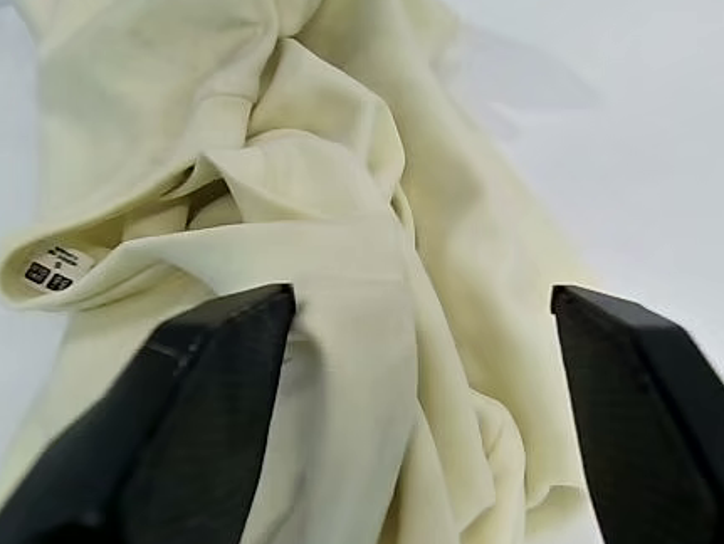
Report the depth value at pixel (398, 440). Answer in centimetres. 9.7 cm.
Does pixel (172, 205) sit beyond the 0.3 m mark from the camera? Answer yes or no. No.
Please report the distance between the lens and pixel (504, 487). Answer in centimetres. 11.3 cm.
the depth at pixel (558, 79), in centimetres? 18.6 cm.
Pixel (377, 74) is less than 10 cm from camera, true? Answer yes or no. No.
